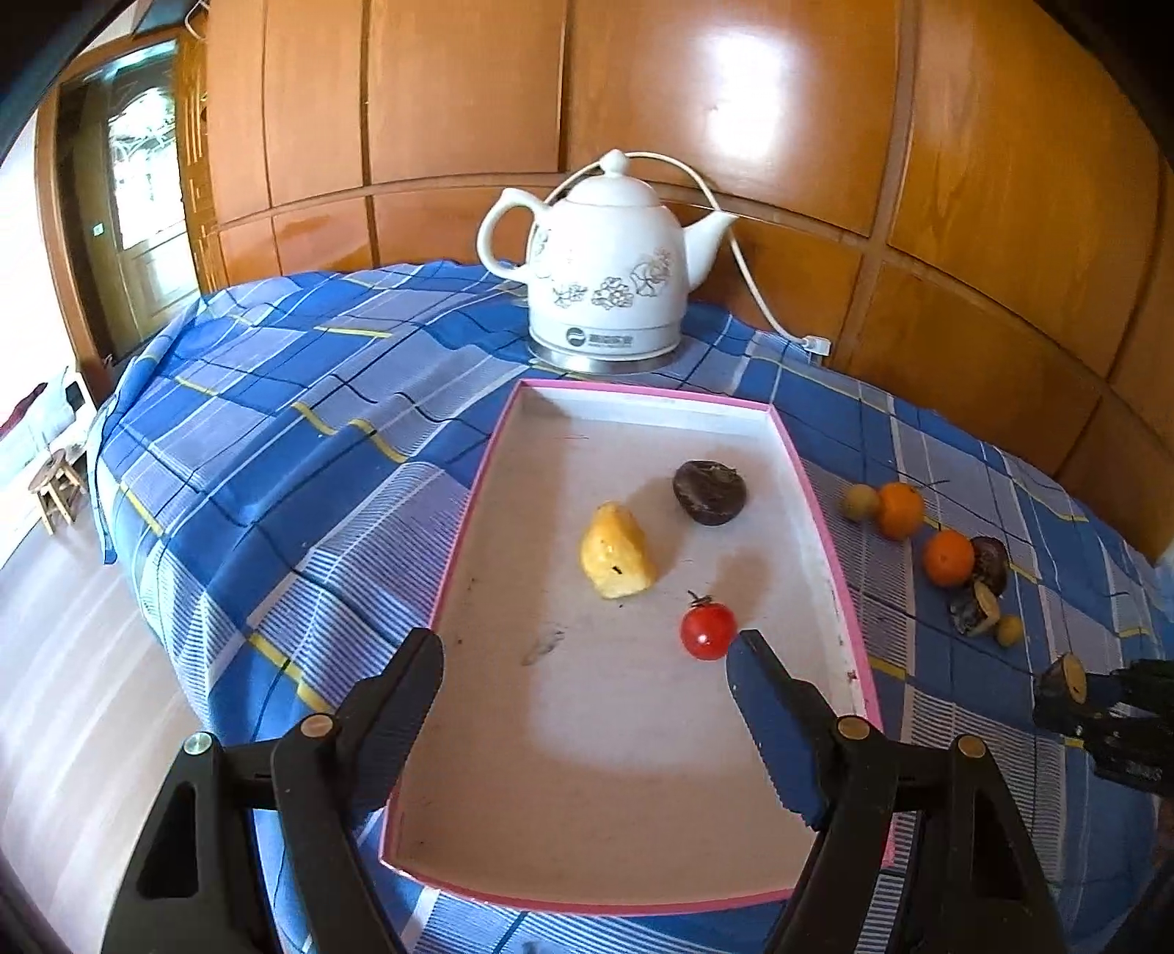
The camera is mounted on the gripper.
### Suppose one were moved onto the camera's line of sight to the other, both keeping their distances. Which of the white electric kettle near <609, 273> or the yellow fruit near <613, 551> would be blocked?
The white electric kettle

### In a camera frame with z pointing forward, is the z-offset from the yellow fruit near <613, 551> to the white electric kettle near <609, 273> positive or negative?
Positive

